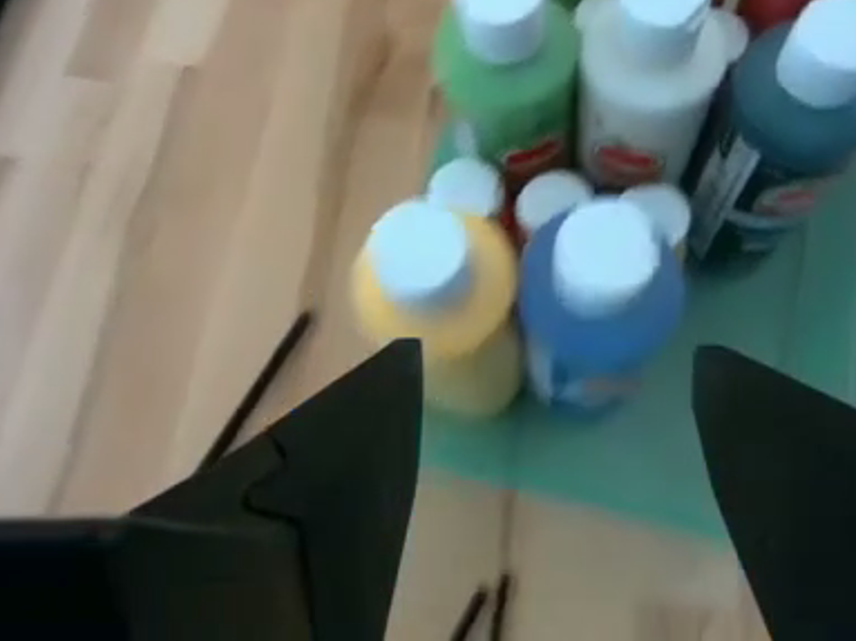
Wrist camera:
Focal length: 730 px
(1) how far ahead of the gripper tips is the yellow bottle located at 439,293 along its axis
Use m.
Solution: 0.081 metres
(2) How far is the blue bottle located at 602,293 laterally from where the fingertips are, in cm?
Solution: Right 1.7 centimetres
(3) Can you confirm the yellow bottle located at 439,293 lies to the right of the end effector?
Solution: Nope
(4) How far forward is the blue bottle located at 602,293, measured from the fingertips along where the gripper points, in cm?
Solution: 7.4 centimetres
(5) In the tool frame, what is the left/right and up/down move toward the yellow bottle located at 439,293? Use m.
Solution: Left 0.025 metres; down 0.023 metres
